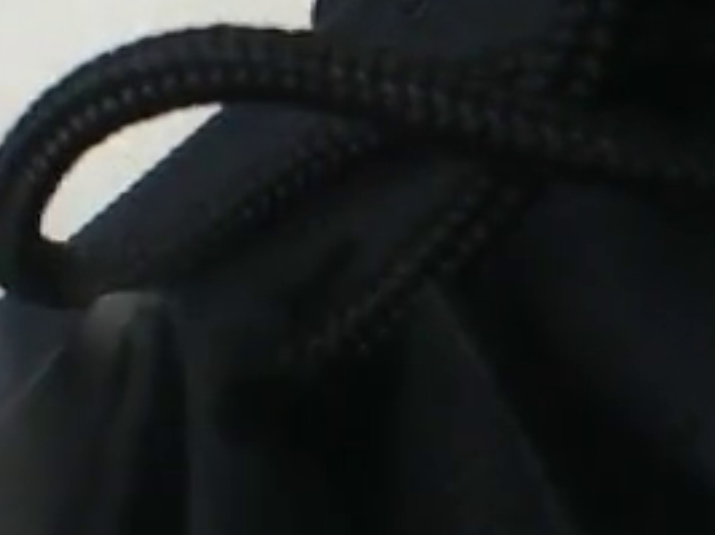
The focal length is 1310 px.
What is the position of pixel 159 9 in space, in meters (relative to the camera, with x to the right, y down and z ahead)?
(-0.036, -0.047, 0.236)

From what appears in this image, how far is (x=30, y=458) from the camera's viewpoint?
0.09 meters

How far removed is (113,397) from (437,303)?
29 millimetres

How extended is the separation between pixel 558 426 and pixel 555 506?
12 mm

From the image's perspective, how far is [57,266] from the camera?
0.13 m

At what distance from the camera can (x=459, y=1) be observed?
13.9 cm

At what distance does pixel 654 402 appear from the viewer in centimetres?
12.2

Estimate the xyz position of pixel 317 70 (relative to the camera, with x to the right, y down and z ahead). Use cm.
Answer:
(-0.3, -1.6, 10.4)

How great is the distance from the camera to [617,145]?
111 mm

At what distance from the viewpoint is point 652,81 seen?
0.12m

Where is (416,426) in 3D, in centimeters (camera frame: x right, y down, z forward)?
(0.5, 1.4, 12.1)

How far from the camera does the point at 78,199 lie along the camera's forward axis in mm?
236

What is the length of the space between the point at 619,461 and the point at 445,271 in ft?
0.12

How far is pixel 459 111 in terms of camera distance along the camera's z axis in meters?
0.11

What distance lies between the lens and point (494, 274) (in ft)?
0.43
